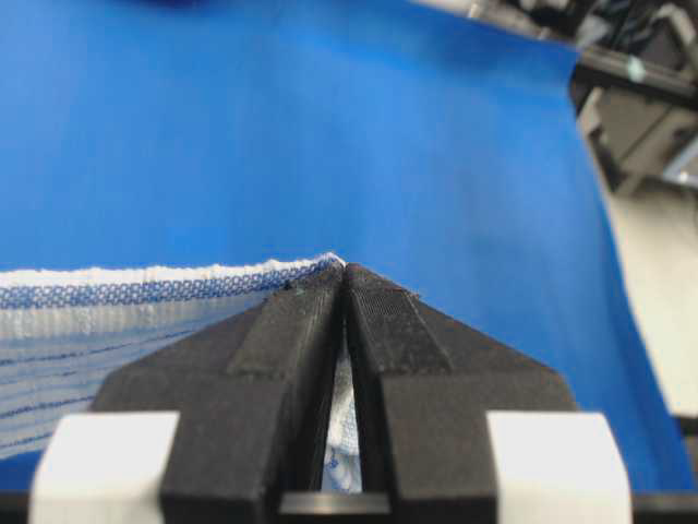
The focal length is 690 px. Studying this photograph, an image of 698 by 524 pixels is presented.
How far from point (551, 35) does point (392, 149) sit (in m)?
0.249

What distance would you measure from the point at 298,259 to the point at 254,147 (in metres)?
0.076

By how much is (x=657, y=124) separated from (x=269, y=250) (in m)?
1.548

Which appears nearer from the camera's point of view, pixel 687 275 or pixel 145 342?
pixel 145 342

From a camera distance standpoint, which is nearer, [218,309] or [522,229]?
[218,309]

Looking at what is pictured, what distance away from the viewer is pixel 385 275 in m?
0.365

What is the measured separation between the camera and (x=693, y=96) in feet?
1.896

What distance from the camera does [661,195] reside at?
1857mm

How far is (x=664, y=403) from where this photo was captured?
9.0cm

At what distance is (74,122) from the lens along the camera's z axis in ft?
1.168

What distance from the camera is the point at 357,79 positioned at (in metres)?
0.449

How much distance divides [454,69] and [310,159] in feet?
0.500

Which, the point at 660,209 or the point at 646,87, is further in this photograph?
the point at 660,209

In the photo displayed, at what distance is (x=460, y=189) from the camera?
0.422 metres

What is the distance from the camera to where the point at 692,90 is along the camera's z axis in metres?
0.576

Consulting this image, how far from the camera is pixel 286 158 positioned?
39.0 cm

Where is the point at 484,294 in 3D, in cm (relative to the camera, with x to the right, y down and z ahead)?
(3.3, 0.8, 15.6)

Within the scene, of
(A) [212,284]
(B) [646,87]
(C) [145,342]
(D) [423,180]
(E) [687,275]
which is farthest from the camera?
(E) [687,275]

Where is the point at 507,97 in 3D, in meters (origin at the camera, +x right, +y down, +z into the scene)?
(0.121, -0.113, 0.490)

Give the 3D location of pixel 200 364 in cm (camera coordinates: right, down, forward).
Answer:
(-1.5, 1.1, 7.5)

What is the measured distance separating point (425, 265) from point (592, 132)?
5.624 feet

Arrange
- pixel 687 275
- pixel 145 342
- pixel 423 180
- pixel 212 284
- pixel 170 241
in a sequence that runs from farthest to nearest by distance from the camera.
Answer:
pixel 687 275, pixel 423 180, pixel 170 241, pixel 212 284, pixel 145 342

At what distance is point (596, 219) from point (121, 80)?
0.300 metres
